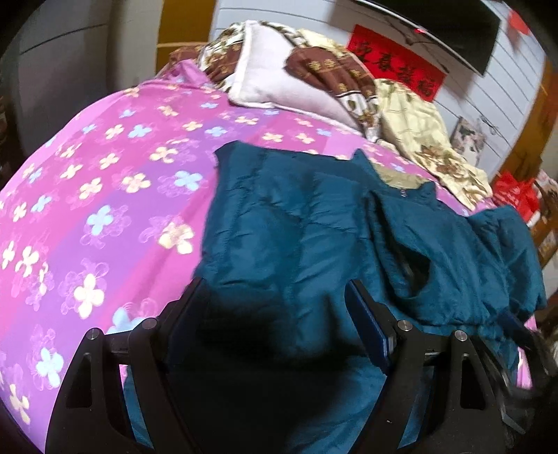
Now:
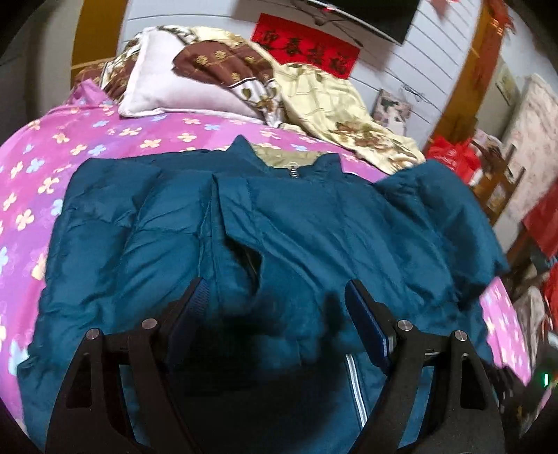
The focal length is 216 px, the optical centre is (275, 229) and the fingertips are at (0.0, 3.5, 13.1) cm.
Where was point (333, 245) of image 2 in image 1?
[451, 263]
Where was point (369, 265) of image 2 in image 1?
[467, 282]
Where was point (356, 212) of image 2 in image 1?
[460, 240]
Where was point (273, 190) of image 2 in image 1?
[413, 210]
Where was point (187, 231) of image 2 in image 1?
[350, 231]
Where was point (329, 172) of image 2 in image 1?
[430, 199]
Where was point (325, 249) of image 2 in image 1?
[447, 265]
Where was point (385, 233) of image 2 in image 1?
[474, 259]
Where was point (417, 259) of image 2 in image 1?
[490, 283]
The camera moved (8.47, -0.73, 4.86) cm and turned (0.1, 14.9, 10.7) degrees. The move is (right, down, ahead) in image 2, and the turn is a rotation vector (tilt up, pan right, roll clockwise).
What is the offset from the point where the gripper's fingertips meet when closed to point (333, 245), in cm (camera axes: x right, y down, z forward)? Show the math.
In image 1: (451, 263)
Lens distortion: too large to triangulate
Depth ≈ 14.9 cm
Right of the camera = (x - centre x) * depth / focal length = (333 - 275) * 14.9 / 216 = 4.0 cm
Down from the camera = (y - centre y) * depth / focal length = (245 - 229) * 14.9 / 216 = 1.1 cm
Offset = (right, down, depth) - fingertips = (4.0, 1.1, 14.9) - (0.0, 3.5, 13.1) = (4.0, -2.4, 1.8) cm
Is that point where the fingertips would close? no
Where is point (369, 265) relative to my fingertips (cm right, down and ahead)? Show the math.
In image 1: (467, 282)
Lens distortion: too large to triangulate
Depth ≈ 15.1 cm
Right of the camera ≈ 7.1 cm
Down from the camera ≈ 2.7 cm
Offset = (right, down, depth) - fingertips = (7.1, 2.7, 15.1) - (0.0, 3.5, 13.1) = (7.1, -0.8, 2.0) cm
Is that point where the fingertips would close? no
